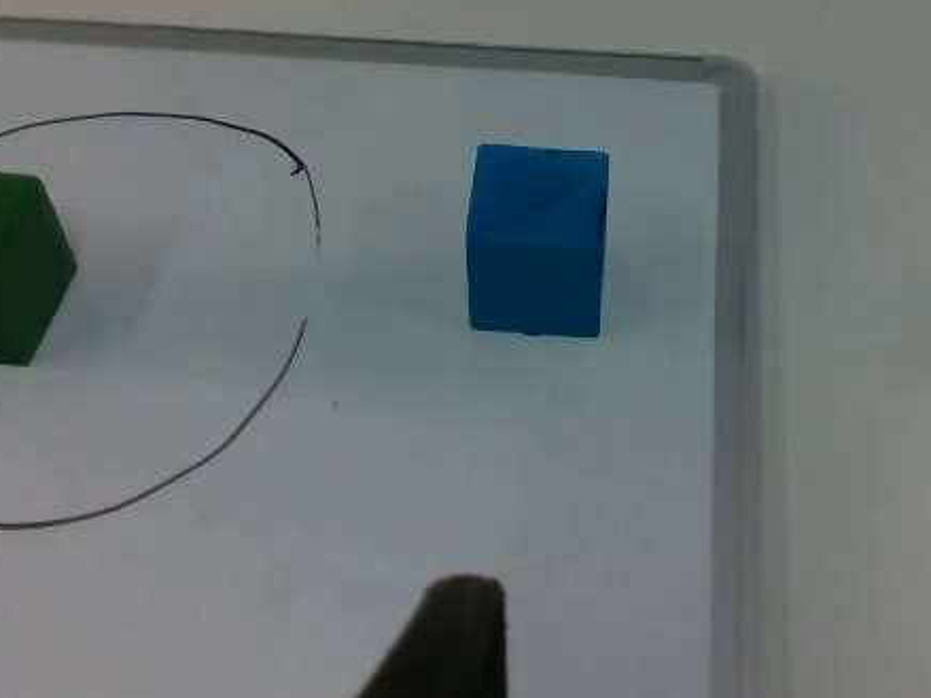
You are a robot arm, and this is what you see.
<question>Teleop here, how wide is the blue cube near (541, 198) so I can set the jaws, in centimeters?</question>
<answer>~4.7 cm</answer>
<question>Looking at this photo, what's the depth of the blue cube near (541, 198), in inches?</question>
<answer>~17.9 in</answer>
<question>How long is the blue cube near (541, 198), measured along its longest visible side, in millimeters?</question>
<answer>~68 mm</answer>
